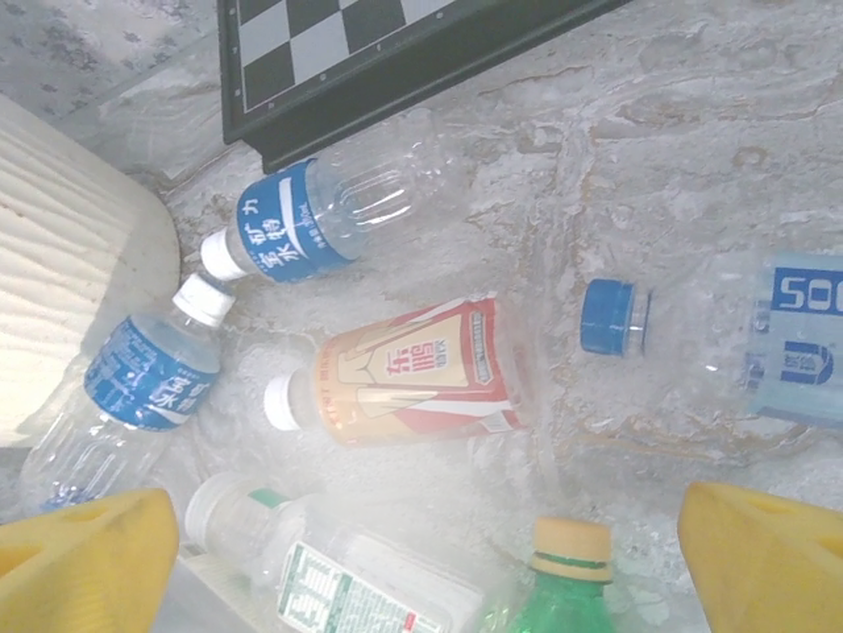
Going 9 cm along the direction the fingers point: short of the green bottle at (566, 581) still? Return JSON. {"value": false}
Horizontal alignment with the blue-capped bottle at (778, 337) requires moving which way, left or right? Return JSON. {"value": "right"}
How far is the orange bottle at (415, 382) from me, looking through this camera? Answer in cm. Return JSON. {"value_cm": 21.7}
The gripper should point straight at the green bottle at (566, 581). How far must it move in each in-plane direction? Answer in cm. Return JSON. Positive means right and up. {"right_cm": 5.3, "up_cm": -10.0}
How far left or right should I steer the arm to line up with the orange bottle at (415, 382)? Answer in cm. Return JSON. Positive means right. {"right_cm": -0.4}
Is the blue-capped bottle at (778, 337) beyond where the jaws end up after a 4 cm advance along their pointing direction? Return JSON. {"value": true}
